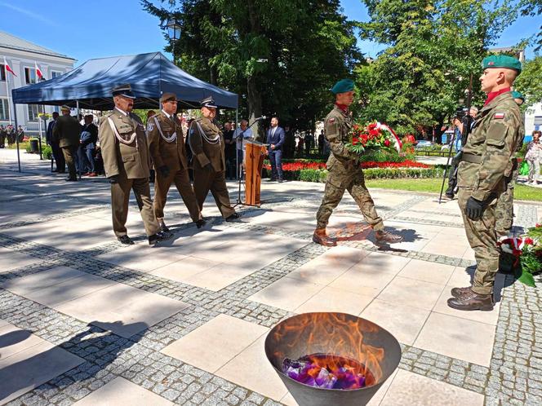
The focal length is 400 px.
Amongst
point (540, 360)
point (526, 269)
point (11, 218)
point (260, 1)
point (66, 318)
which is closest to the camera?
point (540, 360)

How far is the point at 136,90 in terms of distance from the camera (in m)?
10.4

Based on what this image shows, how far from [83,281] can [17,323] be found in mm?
971

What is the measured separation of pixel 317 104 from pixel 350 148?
17459 mm

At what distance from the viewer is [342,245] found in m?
5.83

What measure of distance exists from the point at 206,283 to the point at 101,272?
1.29m

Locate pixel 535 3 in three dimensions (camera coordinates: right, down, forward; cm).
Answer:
(1035, -780, 1566)

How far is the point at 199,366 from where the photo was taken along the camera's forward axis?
281 centimetres

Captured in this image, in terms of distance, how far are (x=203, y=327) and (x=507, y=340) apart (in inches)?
97.1

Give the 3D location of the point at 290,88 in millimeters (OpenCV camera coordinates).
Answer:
(920, -5499, 19219)

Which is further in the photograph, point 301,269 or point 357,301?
point 301,269

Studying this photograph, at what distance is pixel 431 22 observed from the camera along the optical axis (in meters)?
28.8

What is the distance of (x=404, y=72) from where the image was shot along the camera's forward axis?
1189 inches

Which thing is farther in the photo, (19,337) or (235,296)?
(235,296)

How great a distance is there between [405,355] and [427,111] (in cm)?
2885

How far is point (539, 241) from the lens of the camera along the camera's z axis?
4.95 m

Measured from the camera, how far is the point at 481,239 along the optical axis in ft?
12.1

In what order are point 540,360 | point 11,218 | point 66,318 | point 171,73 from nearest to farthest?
point 540,360
point 66,318
point 11,218
point 171,73

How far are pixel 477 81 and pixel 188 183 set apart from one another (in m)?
16.5

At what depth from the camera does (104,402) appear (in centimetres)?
241

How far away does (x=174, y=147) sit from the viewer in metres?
6.30

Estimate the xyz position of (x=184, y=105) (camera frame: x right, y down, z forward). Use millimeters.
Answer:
(-3240, -3670, 15078)

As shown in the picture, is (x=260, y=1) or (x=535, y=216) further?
(x=260, y=1)
